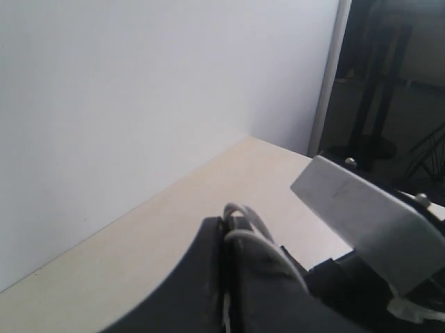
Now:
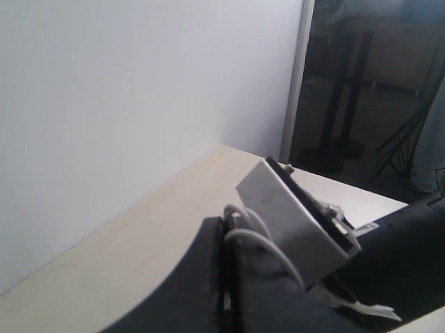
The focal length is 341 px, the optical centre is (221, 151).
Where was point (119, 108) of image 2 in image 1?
[151, 95]
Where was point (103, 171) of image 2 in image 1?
[134, 157]
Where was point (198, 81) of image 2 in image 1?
[230, 72]
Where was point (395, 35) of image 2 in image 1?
[435, 31]
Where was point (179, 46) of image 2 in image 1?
[213, 35]
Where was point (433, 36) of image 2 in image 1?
out of view
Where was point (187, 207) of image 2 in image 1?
[213, 197]
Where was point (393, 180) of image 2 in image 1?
[425, 183]
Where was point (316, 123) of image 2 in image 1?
[345, 121]
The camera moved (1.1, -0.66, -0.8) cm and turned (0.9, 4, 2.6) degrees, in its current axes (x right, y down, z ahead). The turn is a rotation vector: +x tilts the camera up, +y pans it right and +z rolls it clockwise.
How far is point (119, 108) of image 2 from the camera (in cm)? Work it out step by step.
In image 1: (151, 95)
Lens distortion: small
Corrected for the turn = (151, 95) rotated by (-0.9, -4, -2.6) degrees = (124, 103)
Parallax in x = 124 − 119 = 5 px, too small to triangulate
Estimated depth ≈ 64.2 cm
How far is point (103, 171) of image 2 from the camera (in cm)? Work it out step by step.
In image 1: (134, 157)
Lens distortion: small
Corrected for the turn = (134, 157) rotated by (-0.9, -4, -2.6) degrees = (109, 167)
Parallax in x = 109 − 103 = 6 px, too small to triangulate
Estimated depth ≈ 65.4 cm
